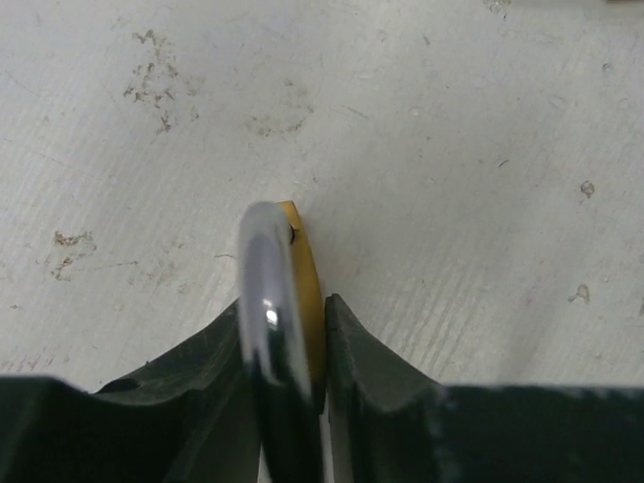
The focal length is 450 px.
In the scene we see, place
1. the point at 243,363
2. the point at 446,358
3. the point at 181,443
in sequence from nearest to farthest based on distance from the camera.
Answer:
the point at 181,443 → the point at 243,363 → the point at 446,358

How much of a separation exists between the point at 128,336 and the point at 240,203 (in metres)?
0.063

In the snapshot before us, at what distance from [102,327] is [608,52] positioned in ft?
0.680

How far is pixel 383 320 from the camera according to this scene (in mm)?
162

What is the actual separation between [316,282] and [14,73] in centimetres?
13.6

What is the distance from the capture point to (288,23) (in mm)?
164

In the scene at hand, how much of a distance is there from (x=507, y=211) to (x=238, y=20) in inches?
4.67

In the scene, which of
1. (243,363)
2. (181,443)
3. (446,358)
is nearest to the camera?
(181,443)

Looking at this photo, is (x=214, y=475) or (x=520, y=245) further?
(x=520, y=245)

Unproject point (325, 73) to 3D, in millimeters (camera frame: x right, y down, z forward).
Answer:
(1, -60, 164)

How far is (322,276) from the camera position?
162 mm

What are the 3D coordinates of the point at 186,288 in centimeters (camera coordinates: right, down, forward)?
(-4.9, 1.7, 16.2)

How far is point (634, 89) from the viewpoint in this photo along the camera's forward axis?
16.3cm

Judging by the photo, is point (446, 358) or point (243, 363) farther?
point (446, 358)

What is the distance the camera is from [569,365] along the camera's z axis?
16.2 cm

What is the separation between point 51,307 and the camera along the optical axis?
16.2 cm

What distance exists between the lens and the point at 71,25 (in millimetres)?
164

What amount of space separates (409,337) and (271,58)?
11.2cm

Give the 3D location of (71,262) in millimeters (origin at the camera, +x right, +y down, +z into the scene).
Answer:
(-92, 8, 163)

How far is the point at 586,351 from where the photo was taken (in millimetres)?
162

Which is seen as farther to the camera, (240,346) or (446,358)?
(446,358)

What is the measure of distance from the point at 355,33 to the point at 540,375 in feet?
0.457

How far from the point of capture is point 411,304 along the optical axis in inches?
6.38
